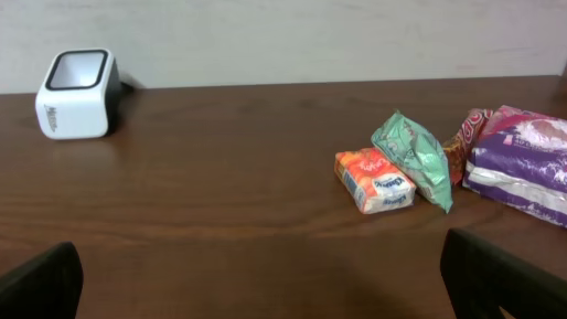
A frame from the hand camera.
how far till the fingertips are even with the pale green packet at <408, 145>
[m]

0.257m.

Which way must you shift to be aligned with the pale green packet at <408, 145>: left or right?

Right.

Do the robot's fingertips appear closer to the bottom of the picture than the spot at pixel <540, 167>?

Yes.

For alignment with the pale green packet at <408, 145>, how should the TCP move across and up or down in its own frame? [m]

0.157m to the right, 0.087m down.

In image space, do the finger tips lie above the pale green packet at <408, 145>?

No.

